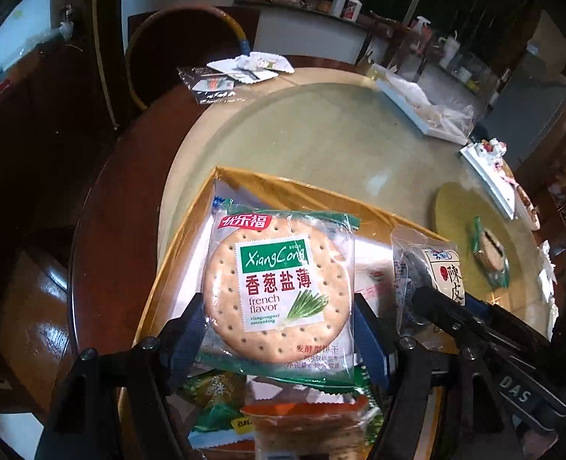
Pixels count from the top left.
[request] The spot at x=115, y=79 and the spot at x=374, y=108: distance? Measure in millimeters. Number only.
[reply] 1357
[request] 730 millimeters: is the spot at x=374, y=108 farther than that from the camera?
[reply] No
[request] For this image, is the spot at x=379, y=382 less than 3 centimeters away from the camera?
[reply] No
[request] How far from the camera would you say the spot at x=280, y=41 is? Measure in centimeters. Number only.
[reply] 101.4
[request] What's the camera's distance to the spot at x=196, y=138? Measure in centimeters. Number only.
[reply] 28.0
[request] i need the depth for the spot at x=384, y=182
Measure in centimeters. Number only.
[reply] 31.3
